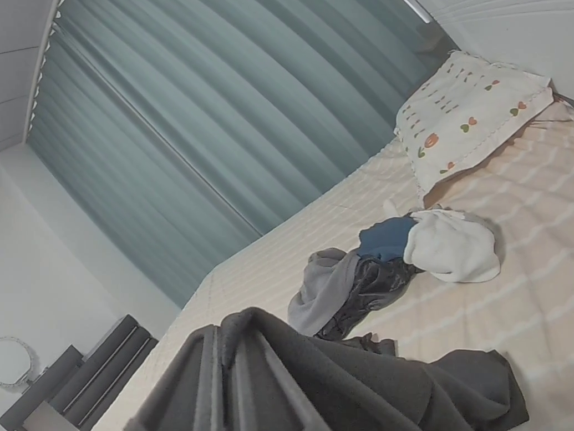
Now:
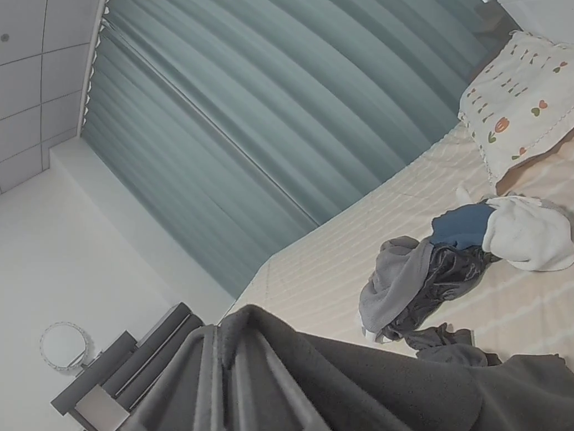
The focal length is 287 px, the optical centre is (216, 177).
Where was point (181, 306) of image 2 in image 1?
[128, 319]
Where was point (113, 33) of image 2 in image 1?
[64, 39]
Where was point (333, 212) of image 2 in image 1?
[275, 223]
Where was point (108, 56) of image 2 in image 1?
[58, 62]
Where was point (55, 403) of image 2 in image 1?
[2, 421]
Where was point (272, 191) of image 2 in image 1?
[216, 203]
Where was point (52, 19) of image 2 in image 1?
[3, 21]
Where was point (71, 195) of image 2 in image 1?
[15, 204]
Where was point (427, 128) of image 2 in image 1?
[367, 143]
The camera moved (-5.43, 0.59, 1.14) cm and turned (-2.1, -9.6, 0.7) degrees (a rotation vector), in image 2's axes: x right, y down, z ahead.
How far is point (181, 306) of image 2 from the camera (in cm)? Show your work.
Match in image 1: (128, 319)
Lens distortion: too large to triangulate
Estimated depth ≈ 295.3 cm
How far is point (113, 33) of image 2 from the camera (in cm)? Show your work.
Match in image 1: (64, 39)
Lens distortion: too large to triangulate
Estimated depth ≈ 238.6 cm
